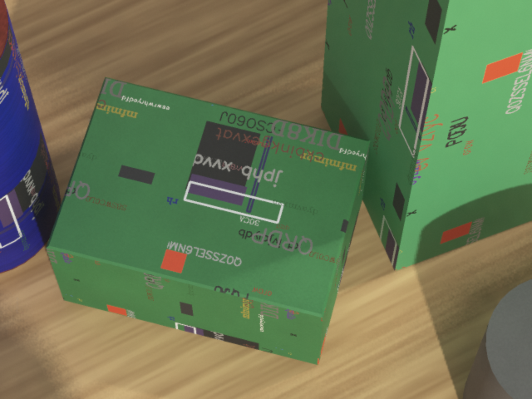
Are the camera and the box at (209, 219) separated by more than 0.2 m?
Options: No | Yes
Answer:
Yes
Is pixel (524, 23) farther from the camera than pixel (127, 293), or is it the other way around?
Options: pixel (127, 293) | pixel (524, 23)
Answer:
pixel (127, 293)
I want to know how far pixel (339, 174) is from the camera.
Options: 0.525 m | 0.899 m
Answer:
0.525 m
Estimate the distance between the camera and pixel (19, 366).
Options: 0.273 m | 1.117 m | 0.552 m
Answer:
0.552 m
How far away from the viewer does pixel (216, 169) sit?
Options: 0.299 m | 1.633 m | 0.927 m | 0.526 m
Answer:
0.526 m
